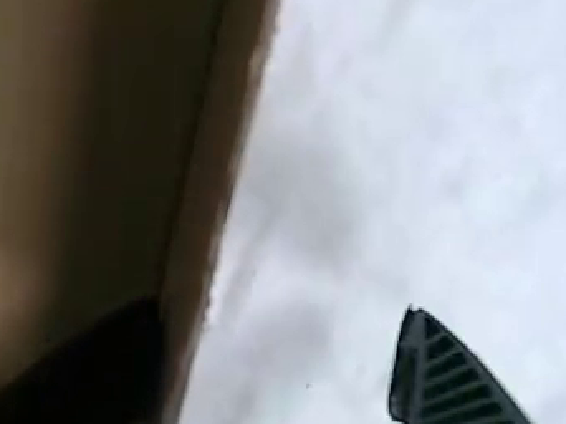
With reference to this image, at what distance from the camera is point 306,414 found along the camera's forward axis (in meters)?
0.143

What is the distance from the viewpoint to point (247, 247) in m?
0.134

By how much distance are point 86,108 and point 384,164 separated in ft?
0.171

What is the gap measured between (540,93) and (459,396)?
0.055 metres

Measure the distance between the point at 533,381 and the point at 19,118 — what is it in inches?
4.15

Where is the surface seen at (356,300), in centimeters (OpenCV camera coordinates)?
(1.3, 1.6, 13.8)

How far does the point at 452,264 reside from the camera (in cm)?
13.7

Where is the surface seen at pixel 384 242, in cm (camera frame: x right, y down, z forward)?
(1.8, 0.6, 13.6)

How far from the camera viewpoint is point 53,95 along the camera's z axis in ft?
0.408

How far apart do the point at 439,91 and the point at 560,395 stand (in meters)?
0.062

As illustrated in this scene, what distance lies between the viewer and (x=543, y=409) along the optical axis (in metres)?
0.146

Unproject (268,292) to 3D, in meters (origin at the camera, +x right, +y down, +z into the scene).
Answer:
(-0.003, 0.015, 0.137)

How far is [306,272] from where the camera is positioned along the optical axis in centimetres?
13.6

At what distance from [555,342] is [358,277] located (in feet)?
0.127

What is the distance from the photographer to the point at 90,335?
4.65 inches

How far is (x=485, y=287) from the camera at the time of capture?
13.9cm

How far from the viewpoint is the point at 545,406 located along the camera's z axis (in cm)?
14.5
